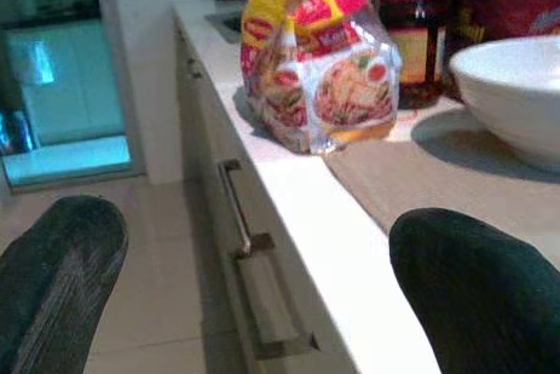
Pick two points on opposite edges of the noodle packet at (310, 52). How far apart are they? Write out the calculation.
True span ~ 13.7 cm
Edge pixels: (242, 52), (397, 52)
Span in the image = 397 - 242 = 155 px
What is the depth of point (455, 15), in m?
0.423
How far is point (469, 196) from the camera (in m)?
0.296
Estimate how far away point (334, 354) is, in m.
0.222
